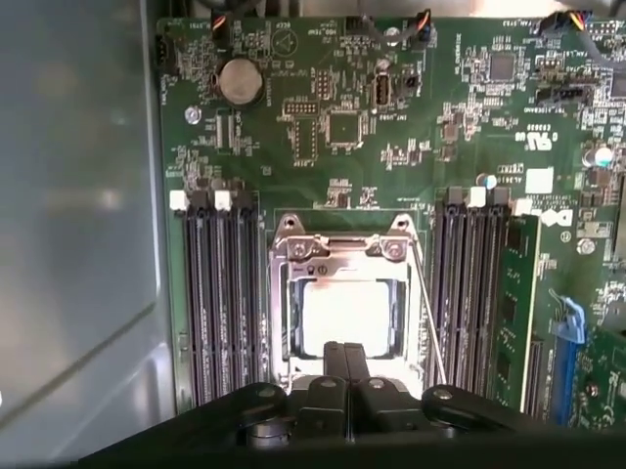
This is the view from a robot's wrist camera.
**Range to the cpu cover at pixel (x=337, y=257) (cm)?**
18.8 cm.

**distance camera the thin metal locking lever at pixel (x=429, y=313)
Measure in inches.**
7.7 in.

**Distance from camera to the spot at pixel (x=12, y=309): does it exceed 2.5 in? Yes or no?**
Yes.

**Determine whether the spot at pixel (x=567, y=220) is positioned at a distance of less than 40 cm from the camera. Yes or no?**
Yes.

